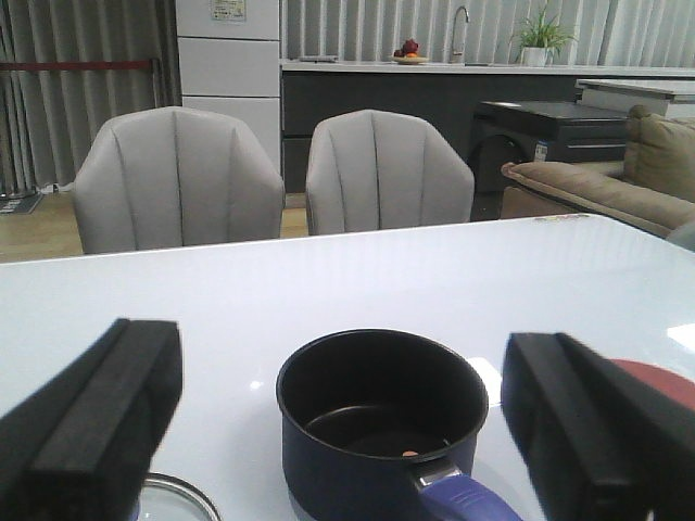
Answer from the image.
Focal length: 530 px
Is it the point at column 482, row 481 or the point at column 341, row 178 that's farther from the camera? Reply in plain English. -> The point at column 341, row 178 is further.
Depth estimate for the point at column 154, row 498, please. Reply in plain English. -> Depth: 42.3 cm.
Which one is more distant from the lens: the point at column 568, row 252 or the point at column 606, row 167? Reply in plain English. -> The point at column 606, row 167 is further.
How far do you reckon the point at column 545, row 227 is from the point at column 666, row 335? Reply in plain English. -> Looks like 42.4 cm.
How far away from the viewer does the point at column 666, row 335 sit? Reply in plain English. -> Roughly 70.0 cm.
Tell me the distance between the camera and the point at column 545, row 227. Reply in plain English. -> The camera is 109.7 cm from the point at column 545, row 227.
